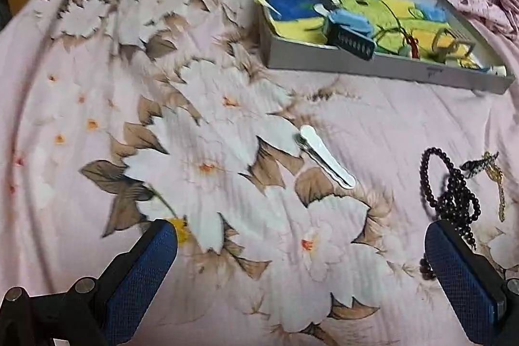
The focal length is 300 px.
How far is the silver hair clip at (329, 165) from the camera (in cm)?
21.9
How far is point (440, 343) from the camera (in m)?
0.133
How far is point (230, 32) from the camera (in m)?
0.295
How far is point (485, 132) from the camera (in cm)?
27.7
